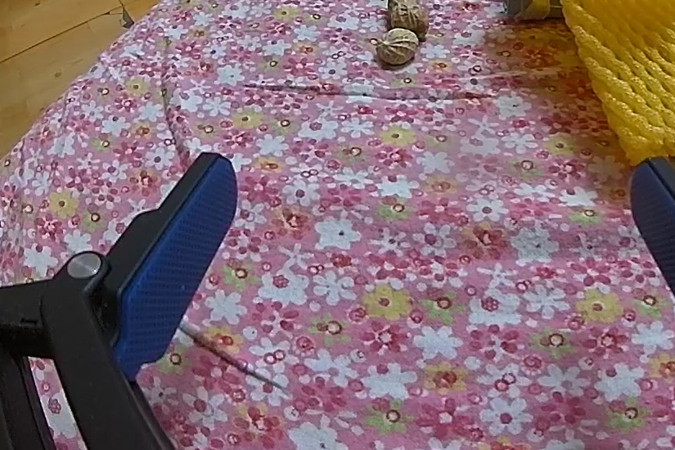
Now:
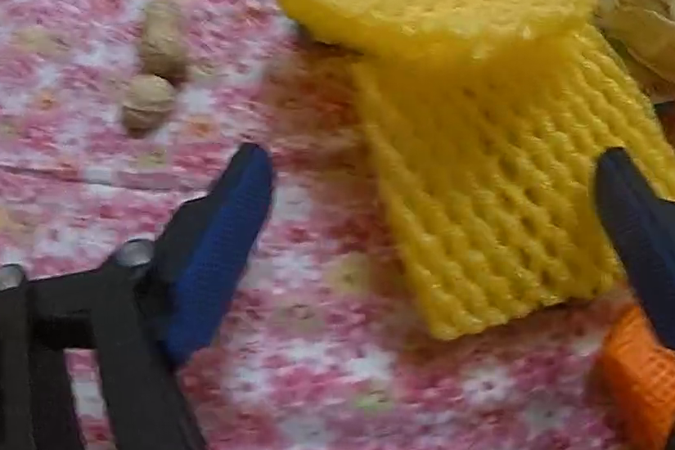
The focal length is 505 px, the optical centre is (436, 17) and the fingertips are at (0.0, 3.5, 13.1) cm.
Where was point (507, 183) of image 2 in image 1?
[666, 61]
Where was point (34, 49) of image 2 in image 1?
[291, 17]
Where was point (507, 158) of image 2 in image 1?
[663, 48]
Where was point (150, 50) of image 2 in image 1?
[402, 12]
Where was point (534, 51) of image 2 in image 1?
out of view
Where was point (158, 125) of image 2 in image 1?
[406, 63]
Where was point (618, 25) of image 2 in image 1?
out of view
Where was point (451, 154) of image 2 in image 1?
[628, 43]
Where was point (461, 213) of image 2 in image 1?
[639, 73]
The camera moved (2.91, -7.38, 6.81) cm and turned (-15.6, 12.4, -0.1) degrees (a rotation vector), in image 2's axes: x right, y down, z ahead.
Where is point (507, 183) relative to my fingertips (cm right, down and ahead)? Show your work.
In image 1: (666, 61)
Lens distortion: noticeable, but triangulation still works here
With the camera's turn undone = (666, 61) rotated by (15.6, -12.4, 0.1) degrees = (546, -76)
Disparity in y = -76 - 183 = -259 px
Pixels from centre = -76 - 17 = -93 px
Depth = (focal length * move down - pixels from centre * move ahead) / disparity = (505 * (-7.38) - (-93) * 6.81) / (-259) = (-3726.9 - (-633.33)) / (-259) = -3093.57 / (-259) = 11.9 cm
Right of the camera: about 1.8 cm
Down from the camera: about 4.1 cm
Offset = (right, down, depth) - fingertips = (1.8, 4.1, 11.9) - (0.0, 3.5, 13.1) = (1.8, 0.6, -1.2) cm
Between the fingers? yes
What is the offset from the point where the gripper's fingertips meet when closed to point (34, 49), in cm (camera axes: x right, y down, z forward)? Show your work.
In image 1: (291, 17)
Lens distortion: noticeable, but triangulation still works here
With the camera's turn undone = (291, 17) rotated by (15.6, -12.4, 0.1) degrees = (153, -132)
Disparity in y = -132 - 49 = -181 px
Pixels from centre = -132 - 17 = -149 px
Depth = (focal length * move down - pixels from centre * move ahead) / disparity = (505 * (-7.38) - (-149) * 6.81) / (-181) = (-3726.9 - (-1014.69)) / (-181) = -2712.21 / (-181) = 15.0 cm
Right of the camera: about -15.6 cm
Down from the camera: about 1.2 cm
Offset = (right, down, depth) - fingertips = (-15.6, 1.2, 15.0) - (0.0, 3.5, 13.1) = (-15.6, -2.3, 1.9) cm
Between the fingers? no
